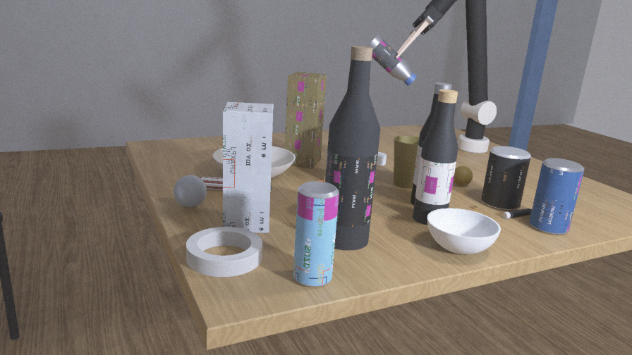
depth from camera for the point at [238, 148]
[cm] Use a full sentence.
Along the camera's viewing axis, the point at [238, 148] is 76.9 cm out.
Could you work out the distance between the can at [556, 196] and the ball at [190, 191] (cm)? Use a full sentence.
Between the can at [556, 196] and the ball at [190, 191], the distance is 62.0 cm.
How far does the bowl at [463, 227] lie from the point of view of this shot (cm)? Use a full sentence.
Along the camera's viewing axis, the bowl at [463, 227] is 84.9 cm out.
Figure out whether the point at [310, 125] or the point at [497, 157] is nearer the camera. Use a full sentence.
Looking at the point at [497, 157] and the point at [310, 125], what sits nearer the lens is the point at [497, 157].
I'm checking: the point at [514, 212] further than 140 cm from the camera? Yes or no?
No.
